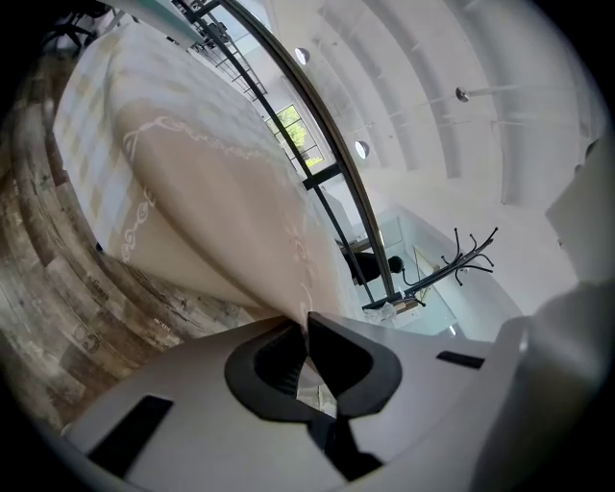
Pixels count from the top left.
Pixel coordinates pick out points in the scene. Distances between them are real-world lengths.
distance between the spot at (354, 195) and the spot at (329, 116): 13.9 in
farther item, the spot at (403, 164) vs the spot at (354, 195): the spot at (403, 164)
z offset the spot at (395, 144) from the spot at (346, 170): 79.1 in
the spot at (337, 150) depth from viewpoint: 21.0 in
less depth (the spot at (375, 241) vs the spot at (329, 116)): the spot at (329, 116)
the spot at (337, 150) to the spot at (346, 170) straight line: 3.6 in
